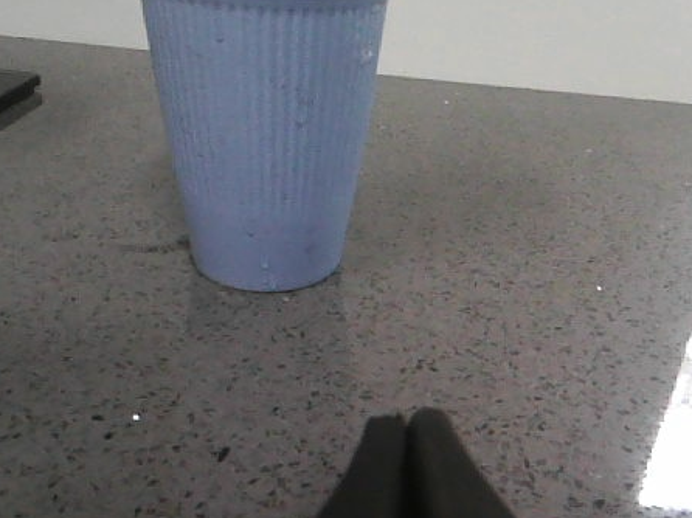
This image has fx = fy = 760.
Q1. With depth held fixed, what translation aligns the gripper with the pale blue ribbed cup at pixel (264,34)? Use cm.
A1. 4.2 centimetres left and 5.5 centimetres up.

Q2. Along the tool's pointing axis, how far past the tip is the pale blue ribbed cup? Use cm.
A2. Estimated 13.0 centimetres.

